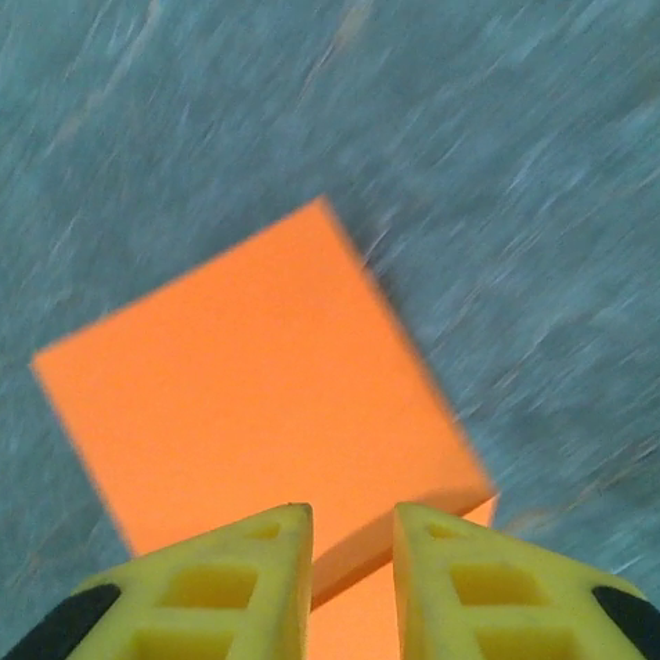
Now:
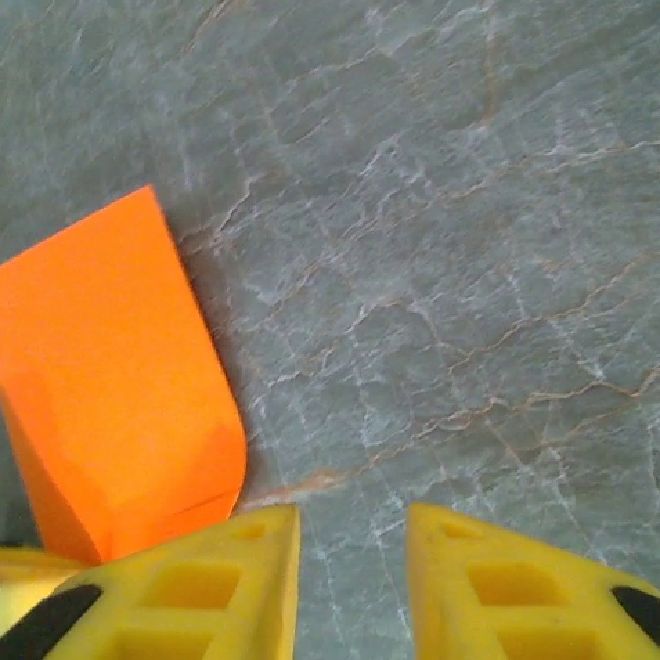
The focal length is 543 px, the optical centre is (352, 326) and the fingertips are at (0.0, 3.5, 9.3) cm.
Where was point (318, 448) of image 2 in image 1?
[517, 486]
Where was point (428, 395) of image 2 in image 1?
[639, 411]
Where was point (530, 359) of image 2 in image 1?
out of view
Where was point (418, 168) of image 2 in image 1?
[578, 168]
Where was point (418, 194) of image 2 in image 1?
[582, 197]
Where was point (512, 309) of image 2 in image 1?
out of view
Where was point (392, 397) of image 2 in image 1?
[594, 421]
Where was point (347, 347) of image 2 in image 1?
[531, 370]
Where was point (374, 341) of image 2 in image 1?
[561, 360]
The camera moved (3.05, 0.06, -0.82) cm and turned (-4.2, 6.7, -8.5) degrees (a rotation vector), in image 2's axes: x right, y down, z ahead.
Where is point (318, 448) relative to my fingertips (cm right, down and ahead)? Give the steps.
Same point in image 1: (517, 486)
Lens distortion: small
With the camera's turn undone = (517, 486) rotated by (4.2, -6.7, 8.5) degrees = (426, 457)
Parallax in x = 426 - 318 = 108 px
Pixels from centre = 426 - 352 = 74 px
Depth = (focal length * move right - pixels from centre * move ahead) / parallax = (543 * 3.05 - 74 * (-0.82)) / 108 = (1656.15 - (-60.68)) / 108 = 1716.83 / 108 = 15.9 cm
Right of the camera = (x - centre x) * depth / focal length = (318 - 352) * 15.9 / 543 = -1.0 cm
Down from the camera = (y - centre y) * depth / focal length = (448 - 326) * 15.9 / 543 = 3.6 cm
Offset = (right, down, depth) - fingertips = (-1.0, 3.6, 15.9) - (0.0, 3.5, 9.3) = (-1.0, 0.1, 6.6) cm
If I closed now, would that point be between the fingertips? no
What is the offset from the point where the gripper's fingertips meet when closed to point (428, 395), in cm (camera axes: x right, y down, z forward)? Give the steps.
Same point in image 1: (639, 411)
Lens distortion: small
With the camera's turn undone = (639, 411) rotated by (4.2, -6.7, 8.5) degrees = (548, 402)
Parallax in x = 548 - 428 = 120 px
Pixels from centre = 548 - 352 = 196 px
Depth = (focal length * move right - pixels from centre * move ahead) / parallax = (543 * 3.05 - 196 * (-0.82)) / 120 = (1656.15 - (-160.72)) / 120 = 1816.87 / 120 = 15.1 cm
Right of the camera = (x - centre x) * depth / focal length = (428 - 352) * 15.1 / 543 = 2.1 cm
Down from the camera = (y - centre y) * depth / focal length = (395 - 326) * 15.1 / 543 = 1.9 cm
Offset = (right, down, depth) - fingertips = (2.1, 1.9, 15.1) - (0.0, 3.5, 9.3) = (2.1, -1.6, 5.8) cm
If I closed now, would that point be between the fingertips? no
